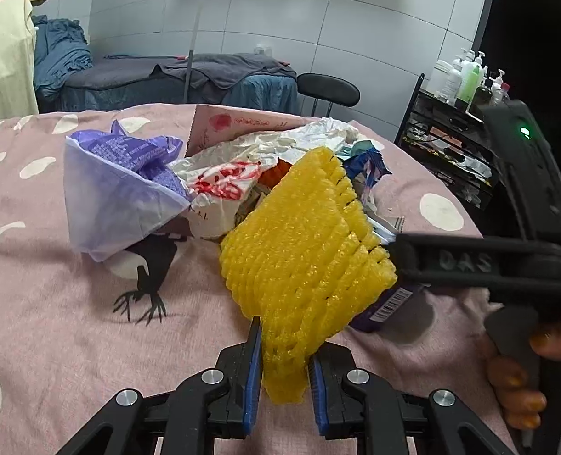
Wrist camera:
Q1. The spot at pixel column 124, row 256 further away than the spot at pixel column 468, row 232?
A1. No

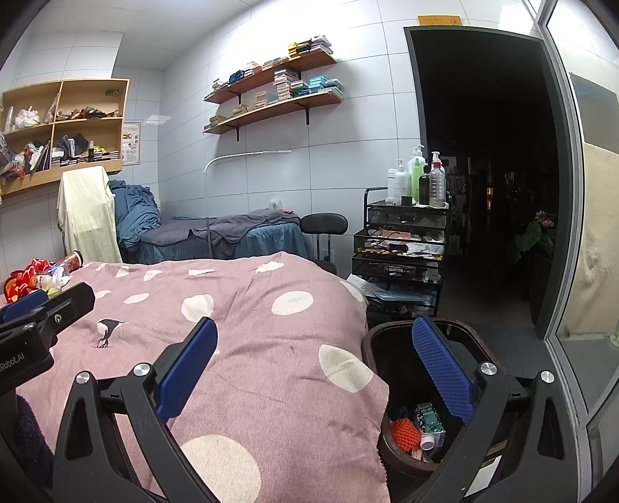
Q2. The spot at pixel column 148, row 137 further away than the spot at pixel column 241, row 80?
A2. Yes

